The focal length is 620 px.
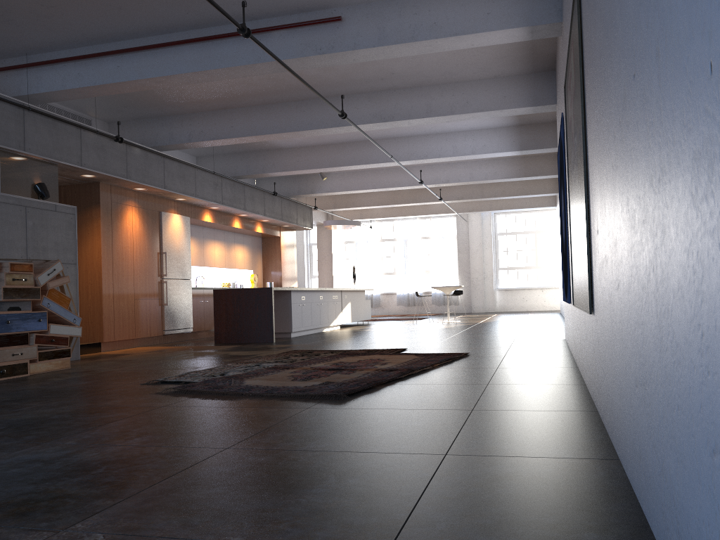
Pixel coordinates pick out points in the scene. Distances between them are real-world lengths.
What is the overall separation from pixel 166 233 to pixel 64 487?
962cm

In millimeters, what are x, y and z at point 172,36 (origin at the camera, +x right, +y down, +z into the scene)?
(-2561, -2960, 7448)

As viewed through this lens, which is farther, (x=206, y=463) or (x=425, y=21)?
(x=425, y=21)

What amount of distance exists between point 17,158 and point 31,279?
1.95 metres

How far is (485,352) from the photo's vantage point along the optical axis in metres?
7.65

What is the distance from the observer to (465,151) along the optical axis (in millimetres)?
12355

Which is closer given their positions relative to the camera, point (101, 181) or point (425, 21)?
point (425, 21)

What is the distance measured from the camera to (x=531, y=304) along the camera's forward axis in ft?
76.4

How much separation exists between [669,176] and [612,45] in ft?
3.81

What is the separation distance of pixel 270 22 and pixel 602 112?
5363mm

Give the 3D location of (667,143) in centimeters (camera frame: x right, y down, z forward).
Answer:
(65, -32, 143)

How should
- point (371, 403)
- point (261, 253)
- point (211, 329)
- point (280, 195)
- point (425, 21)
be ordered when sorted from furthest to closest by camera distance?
point (261, 253) > point (280, 195) > point (211, 329) > point (425, 21) > point (371, 403)

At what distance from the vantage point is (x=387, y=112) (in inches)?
385

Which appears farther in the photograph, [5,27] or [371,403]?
[5,27]

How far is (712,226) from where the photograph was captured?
42.7 inches

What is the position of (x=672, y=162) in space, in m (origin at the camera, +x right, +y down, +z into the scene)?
(0.64, -0.27, 1.39)

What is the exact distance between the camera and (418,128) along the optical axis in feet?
39.6

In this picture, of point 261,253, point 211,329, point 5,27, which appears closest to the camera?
point 5,27

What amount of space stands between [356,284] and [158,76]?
1738cm

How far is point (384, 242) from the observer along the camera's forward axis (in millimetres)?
24648

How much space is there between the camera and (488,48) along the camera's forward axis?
823 centimetres

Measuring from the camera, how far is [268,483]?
2496mm

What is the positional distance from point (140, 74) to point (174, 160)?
3699mm
